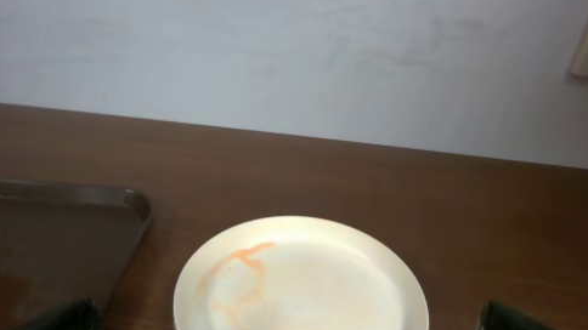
**Question:** How far does the TCP still need to travel forward to reach the level of the top plate at (301, 302)? [centimetres] A rough figure will do. Answer in a sentence.
**Answer:** Along the tool axis, the top plate at (301, 302) sits beyond the tool tip by 17 centimeters.

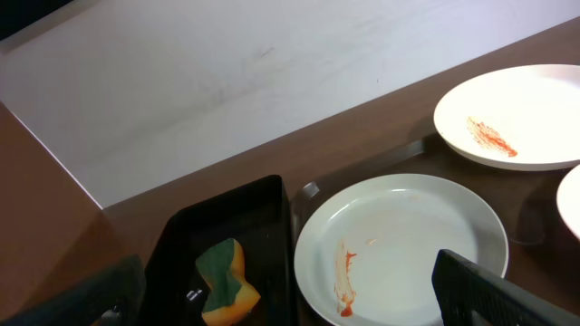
**Question:** How far does the TCP still need to travel forward to reach the level of the sponge at (225, 281)? [centimetres] A rough figure will do. Answer in a sentence.
**Answer:** Along the tool axis, the sponge at (225, 281) sits beyond the tool tip by 15 centimeters.

